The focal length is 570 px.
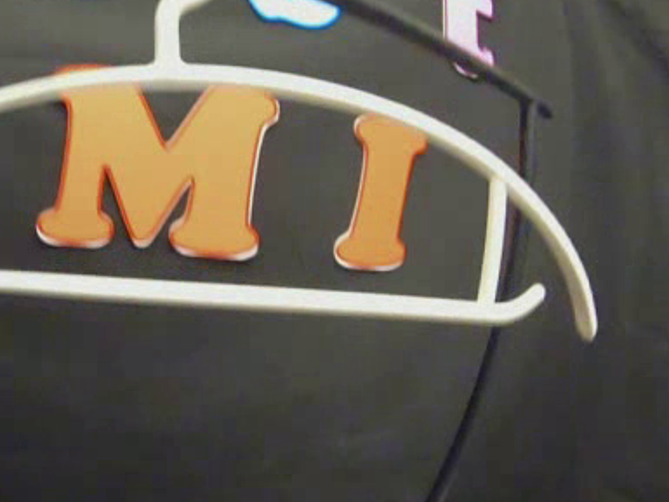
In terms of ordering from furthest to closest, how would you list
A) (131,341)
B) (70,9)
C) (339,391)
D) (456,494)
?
1. (456,494)
2. (339,391)
3. (131,341)
4. (70,9)

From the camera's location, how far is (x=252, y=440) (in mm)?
1041

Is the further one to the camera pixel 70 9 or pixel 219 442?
pixel 219 442

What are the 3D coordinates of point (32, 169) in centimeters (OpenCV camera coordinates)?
(-44.7, -14.9, 74.2)

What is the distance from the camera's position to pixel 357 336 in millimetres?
1092

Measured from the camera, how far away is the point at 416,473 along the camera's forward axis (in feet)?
4.238

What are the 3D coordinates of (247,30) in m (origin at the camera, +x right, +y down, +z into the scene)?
(-0.107, -0.409, 0.860)

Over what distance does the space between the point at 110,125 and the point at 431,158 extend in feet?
2.009

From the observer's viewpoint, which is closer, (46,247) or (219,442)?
(46,247)

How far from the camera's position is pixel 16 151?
0.725 meters

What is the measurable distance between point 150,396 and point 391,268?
1.750ft

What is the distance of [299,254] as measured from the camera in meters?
0.990

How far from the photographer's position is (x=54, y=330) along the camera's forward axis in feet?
2.673

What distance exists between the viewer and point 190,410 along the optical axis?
0.962 m

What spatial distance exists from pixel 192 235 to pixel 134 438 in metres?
0.445

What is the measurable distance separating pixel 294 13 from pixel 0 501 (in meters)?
1.171

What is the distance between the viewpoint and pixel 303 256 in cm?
99.4
